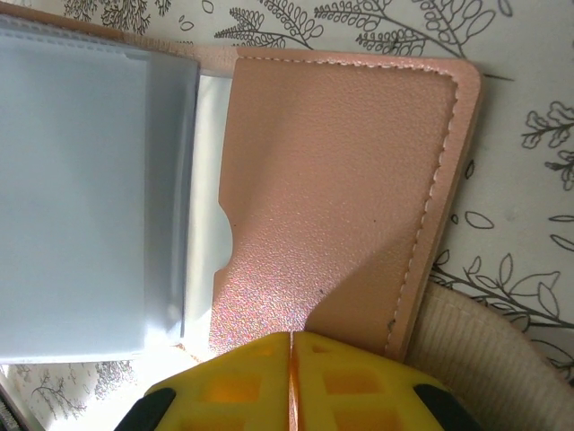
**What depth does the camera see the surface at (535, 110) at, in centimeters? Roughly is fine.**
Roughly 6 cm from the viewpoint.

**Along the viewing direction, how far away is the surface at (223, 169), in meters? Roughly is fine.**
Depth: 0.10 m.

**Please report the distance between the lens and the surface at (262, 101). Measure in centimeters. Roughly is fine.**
Close to 9 cm.

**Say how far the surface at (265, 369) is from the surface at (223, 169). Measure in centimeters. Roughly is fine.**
Close to 5 cm.

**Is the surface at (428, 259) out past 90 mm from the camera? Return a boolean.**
false

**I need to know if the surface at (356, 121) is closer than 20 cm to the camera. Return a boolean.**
true

